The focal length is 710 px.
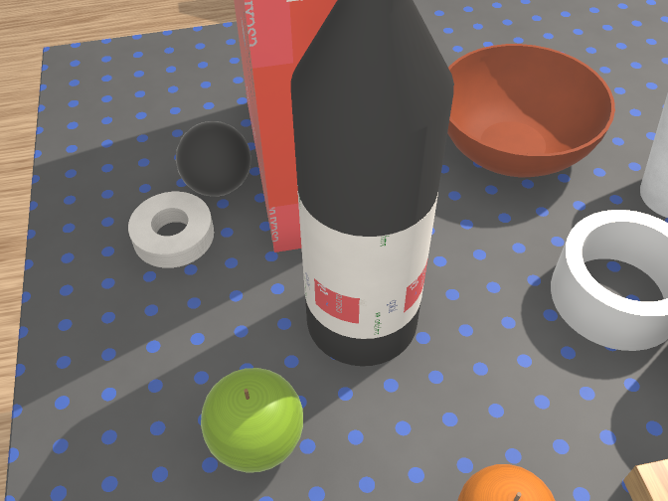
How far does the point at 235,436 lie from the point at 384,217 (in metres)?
0.17

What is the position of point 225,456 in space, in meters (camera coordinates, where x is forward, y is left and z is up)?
(0.454, 0.070, -0.133)

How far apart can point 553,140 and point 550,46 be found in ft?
0.52

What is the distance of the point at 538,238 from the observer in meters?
0.61

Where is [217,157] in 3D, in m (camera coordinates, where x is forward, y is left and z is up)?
(0.599, 0.099, 0.079)

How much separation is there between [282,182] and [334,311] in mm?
115

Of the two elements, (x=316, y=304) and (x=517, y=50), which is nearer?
(x=316, y=304)

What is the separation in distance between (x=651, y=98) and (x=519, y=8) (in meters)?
0.19

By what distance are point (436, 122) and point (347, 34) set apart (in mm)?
66

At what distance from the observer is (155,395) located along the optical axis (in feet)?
1.72

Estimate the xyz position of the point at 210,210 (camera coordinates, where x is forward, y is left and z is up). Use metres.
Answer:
(0.638, 0.112, 0.036)

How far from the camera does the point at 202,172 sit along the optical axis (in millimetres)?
602

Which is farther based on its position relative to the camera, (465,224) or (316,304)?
(465,224)

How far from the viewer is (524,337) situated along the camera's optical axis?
1.818 ft

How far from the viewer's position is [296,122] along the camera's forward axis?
38.5cm

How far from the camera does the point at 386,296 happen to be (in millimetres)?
470

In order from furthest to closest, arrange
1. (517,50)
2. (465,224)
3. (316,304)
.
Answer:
(517,50) → (465,224) → (316,304)

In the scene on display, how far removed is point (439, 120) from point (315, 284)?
16.0 centimetres

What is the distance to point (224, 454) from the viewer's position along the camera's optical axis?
0.45 metres

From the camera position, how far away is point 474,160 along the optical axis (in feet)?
2.08

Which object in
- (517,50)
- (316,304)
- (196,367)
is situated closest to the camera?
(316,304)

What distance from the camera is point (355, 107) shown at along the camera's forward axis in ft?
1.15
